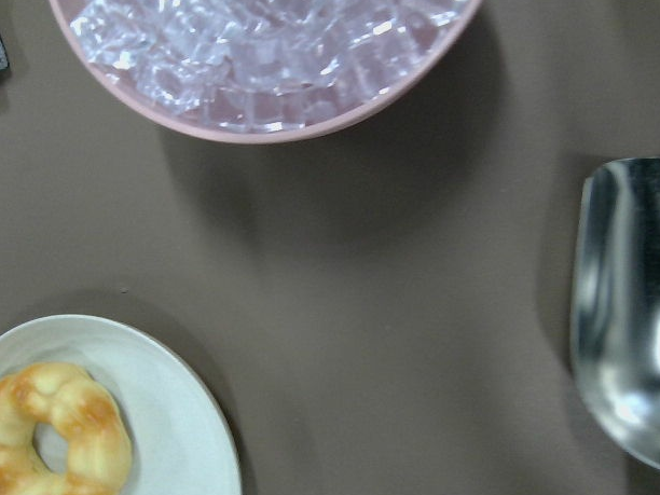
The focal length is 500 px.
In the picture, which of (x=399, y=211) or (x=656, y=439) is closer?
(x=656, y=439)

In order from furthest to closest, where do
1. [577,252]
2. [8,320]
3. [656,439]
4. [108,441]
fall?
1. [8,320]
2. [108,441]
3. [577,252]
4. [656,439]

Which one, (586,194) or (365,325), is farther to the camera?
(365,325)

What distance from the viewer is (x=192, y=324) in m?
0.316

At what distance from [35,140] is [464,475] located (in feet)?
1.129

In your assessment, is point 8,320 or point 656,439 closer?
point 656,439

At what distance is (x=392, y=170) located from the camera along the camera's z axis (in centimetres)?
28.7

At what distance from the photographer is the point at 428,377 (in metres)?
0.288

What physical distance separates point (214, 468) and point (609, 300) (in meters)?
0.247

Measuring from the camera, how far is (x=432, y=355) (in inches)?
11.30

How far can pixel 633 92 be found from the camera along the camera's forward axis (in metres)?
0.261

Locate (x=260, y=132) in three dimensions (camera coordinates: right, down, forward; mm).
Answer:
(-31, -51, 222)

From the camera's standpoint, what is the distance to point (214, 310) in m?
0.313

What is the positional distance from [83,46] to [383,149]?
0.161 m

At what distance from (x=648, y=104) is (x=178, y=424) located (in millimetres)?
328

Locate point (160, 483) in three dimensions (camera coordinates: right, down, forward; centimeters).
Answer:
(-11.0, 15.3, 32.3)

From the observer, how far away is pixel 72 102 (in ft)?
1.072

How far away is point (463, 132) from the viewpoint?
27.8cm

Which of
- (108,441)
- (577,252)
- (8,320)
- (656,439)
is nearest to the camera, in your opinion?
(656,439)

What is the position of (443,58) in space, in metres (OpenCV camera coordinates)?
(0.064, -0.106, 0.279)

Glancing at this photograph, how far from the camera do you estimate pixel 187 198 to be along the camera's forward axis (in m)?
0.313

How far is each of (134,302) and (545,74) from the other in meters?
0.281

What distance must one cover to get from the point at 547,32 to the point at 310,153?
145mm
